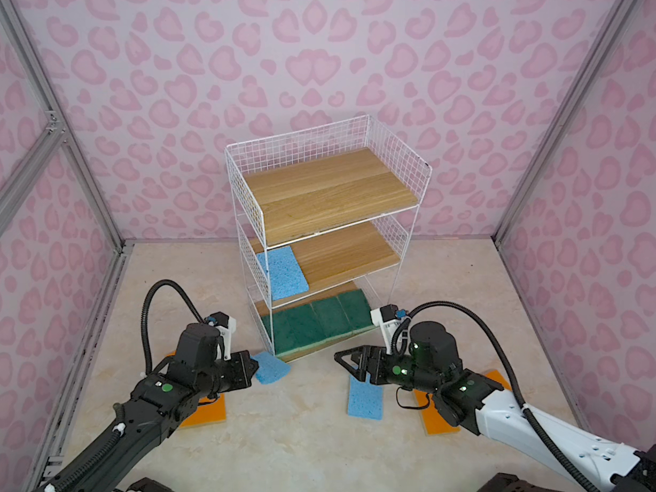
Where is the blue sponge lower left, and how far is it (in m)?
(286, 276), 0.804 m
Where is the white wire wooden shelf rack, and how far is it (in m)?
(319, 211), 0.700 m
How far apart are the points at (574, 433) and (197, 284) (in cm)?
89.3
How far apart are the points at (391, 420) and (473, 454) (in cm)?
17.4
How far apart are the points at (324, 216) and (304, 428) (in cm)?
47.3
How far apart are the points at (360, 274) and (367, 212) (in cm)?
16.2
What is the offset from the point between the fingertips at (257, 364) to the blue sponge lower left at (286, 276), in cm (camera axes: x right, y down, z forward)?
6.1, -18.1, -1.8
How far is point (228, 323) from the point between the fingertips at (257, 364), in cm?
11.7
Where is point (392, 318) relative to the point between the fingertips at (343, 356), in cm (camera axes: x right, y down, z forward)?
8.2, -8.4, -6.5
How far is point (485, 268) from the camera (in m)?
1.171
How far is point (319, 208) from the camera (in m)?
0.707
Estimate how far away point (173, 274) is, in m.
1.158
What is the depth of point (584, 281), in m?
0.939
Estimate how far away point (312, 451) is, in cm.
84.1
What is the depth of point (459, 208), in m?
1.183
